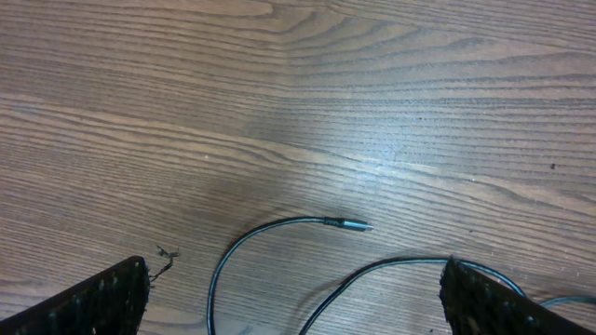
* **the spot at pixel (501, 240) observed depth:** 10.1 inches.
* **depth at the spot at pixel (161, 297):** 10.6 inches.
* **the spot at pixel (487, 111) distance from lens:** 10.2 inches.
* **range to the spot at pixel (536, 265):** 10.0 inches.
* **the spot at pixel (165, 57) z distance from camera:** 10.8 inches.
